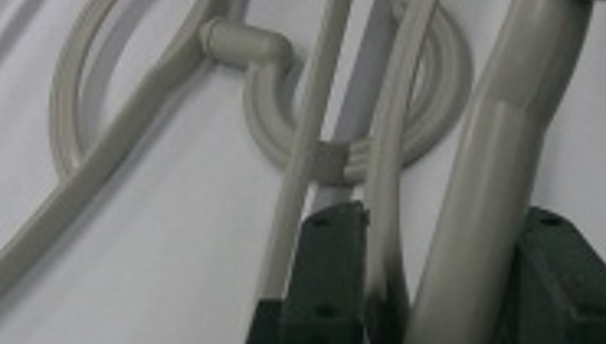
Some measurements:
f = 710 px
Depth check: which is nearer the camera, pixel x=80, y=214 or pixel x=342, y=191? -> pixel x=342, y=191
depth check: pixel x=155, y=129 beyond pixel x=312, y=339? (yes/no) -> yes
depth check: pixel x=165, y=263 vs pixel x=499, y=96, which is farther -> pixel x=165, y=263
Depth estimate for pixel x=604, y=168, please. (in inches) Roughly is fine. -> 7
